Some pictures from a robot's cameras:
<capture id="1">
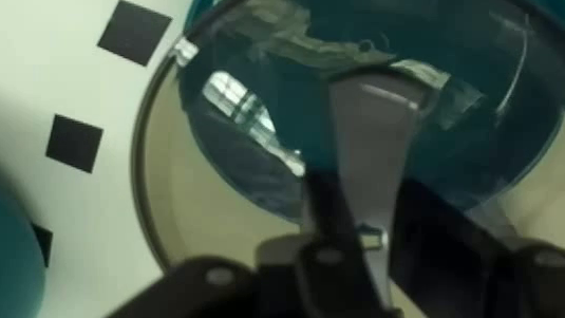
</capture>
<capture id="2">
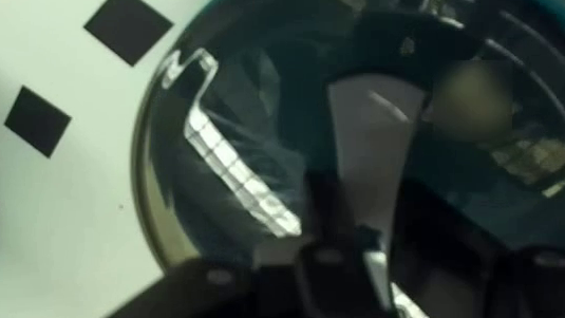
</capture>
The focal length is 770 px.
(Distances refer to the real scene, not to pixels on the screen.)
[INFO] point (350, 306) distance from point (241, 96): 7.2 cm.
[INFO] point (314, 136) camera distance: 17.0 cm.
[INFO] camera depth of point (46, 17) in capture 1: 24.7 cm.
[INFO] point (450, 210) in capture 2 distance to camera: 14.9 cm.
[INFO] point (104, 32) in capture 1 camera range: 25.0 cm.
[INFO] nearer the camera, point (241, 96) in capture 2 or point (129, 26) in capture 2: Point (241, 96) in capture 2.
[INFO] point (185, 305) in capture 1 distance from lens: 11.3 cm.
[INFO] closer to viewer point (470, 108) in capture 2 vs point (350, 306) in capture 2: Point (350, 306) in capture 2.
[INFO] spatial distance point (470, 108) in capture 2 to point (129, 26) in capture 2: 9.6 cm.
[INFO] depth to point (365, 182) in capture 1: 16.5 cm.
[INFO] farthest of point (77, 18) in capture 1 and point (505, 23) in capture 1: Point (77, 18) in capture 1.
